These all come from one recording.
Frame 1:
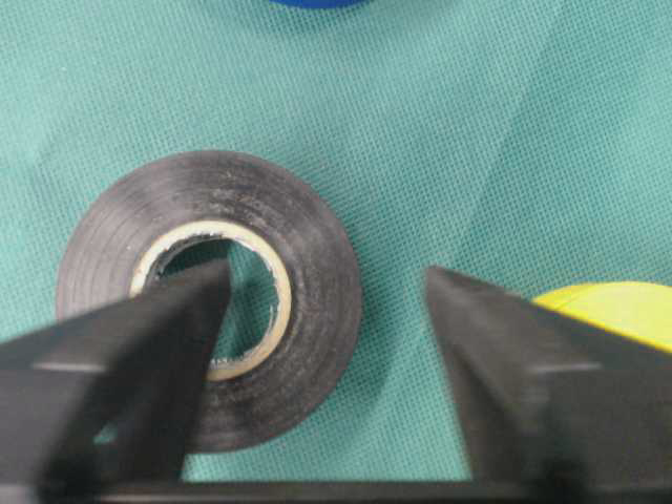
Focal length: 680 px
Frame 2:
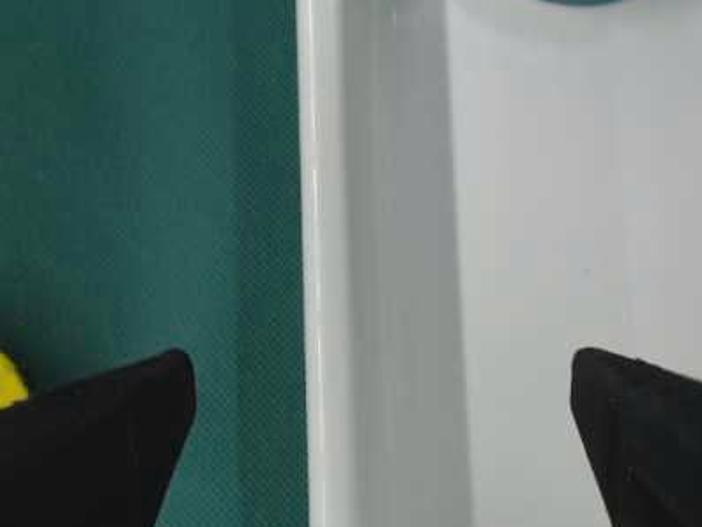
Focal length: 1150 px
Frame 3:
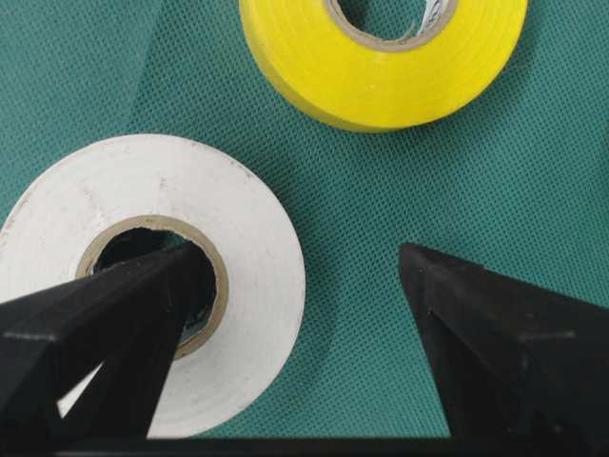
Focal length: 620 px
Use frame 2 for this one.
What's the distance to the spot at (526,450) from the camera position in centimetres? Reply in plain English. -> It's roughly 26.4 cm from the lens.
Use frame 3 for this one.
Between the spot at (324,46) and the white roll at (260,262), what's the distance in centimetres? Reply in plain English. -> Close to 5.6 cm.
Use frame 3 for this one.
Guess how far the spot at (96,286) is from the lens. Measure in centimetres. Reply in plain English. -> Somewhere near 11.4 cm.
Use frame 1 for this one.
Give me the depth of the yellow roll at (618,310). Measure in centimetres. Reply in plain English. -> Approximately 16.7 cm.
